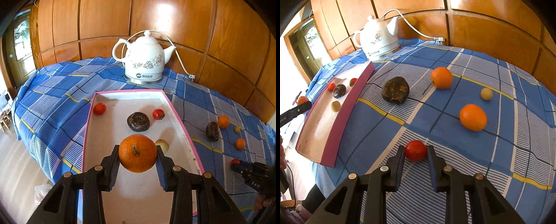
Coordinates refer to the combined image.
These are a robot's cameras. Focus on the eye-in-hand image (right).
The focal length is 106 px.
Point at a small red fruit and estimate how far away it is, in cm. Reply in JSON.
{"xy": [415, 150], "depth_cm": 11.1}
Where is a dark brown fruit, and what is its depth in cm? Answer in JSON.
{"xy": [395, 90], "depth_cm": 16.9}
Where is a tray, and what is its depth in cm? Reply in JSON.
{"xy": [345, 110], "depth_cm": 17.0}
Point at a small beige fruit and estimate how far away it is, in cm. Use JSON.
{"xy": [486, 93], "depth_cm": 15.1}
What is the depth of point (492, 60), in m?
0.24
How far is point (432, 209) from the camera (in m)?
0.08
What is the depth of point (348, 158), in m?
0.13
